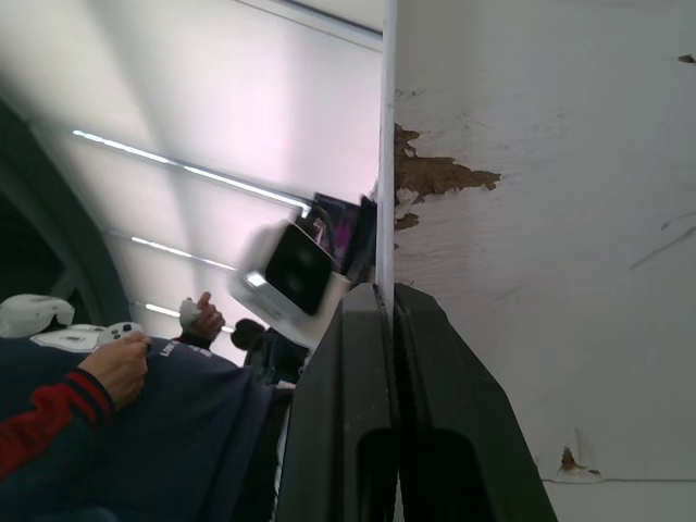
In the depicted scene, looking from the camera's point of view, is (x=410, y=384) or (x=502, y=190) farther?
(x=502, y=190)

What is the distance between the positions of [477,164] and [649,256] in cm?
5.4

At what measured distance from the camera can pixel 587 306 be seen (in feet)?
0.38

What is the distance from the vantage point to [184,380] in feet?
2.70

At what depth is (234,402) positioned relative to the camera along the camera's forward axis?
0.82 m

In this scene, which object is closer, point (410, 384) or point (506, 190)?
point (410, 384)

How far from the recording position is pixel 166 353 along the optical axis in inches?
33.82

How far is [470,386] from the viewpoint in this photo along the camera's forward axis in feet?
0.22

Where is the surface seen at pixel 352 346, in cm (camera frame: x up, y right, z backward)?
(-1.4, 0.2, -7.2)

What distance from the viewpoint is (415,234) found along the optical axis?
118 millimetres

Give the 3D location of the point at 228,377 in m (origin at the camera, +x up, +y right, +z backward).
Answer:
(-0.234, -0.228, -0.854)

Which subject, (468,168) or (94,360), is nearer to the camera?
(468,168)

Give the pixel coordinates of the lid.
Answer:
[382,162]

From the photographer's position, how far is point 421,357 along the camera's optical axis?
0.227 ft

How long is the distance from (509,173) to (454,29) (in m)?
0.05

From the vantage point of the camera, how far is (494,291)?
0.12 metres

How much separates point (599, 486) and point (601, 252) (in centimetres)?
6.1

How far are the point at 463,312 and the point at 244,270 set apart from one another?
0.409 feet
